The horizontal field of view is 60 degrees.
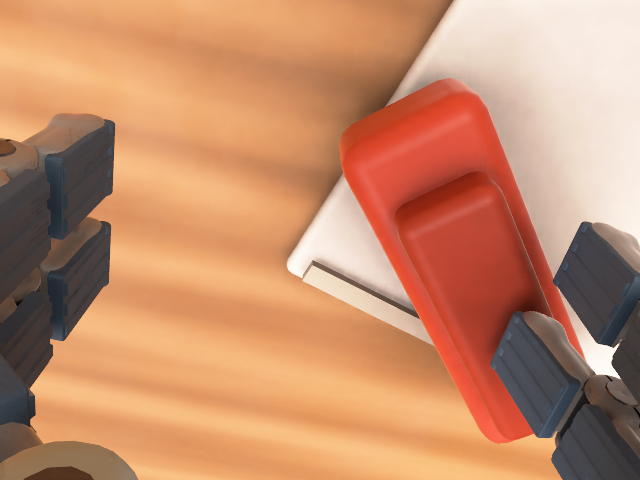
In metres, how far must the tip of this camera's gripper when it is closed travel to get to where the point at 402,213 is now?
0.022

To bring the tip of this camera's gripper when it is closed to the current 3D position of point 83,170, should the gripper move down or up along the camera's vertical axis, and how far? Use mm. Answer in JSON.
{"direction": "up", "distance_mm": 19}

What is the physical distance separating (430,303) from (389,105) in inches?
2.52

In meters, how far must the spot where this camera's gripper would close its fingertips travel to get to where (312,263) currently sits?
0.061

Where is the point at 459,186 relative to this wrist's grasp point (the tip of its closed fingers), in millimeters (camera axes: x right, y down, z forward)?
(33, -18, 0)

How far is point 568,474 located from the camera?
124 millimetres

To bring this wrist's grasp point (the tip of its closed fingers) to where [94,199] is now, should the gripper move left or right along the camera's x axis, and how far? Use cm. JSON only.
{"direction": "left", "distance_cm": 5.7}

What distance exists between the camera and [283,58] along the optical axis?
7.26 inches

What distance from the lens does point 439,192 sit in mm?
152

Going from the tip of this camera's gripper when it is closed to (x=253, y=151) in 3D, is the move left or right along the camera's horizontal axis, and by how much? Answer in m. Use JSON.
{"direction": "left", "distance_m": 0.028}

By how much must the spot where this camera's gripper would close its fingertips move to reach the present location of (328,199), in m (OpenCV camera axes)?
(-0.001, -0.018, 0.054)

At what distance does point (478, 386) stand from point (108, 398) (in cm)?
17.5

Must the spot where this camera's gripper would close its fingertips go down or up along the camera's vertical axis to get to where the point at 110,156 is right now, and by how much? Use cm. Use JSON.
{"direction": "up", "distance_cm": 2.4}

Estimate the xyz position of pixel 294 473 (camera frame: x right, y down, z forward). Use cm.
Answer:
(-1.3, 11.9, 28.1)

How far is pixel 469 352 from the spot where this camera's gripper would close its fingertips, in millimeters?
52

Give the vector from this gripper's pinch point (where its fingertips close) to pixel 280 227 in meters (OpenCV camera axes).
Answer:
(-0.020, -0.008, 0.066)

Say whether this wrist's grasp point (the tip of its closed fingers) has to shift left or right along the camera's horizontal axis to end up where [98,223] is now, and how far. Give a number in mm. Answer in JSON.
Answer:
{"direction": "left", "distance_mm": 62}

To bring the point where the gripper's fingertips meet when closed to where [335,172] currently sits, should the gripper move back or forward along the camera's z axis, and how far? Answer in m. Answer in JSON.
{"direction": "forward", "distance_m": 0.054}

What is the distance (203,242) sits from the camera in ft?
0.716

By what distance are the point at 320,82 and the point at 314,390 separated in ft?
0.458
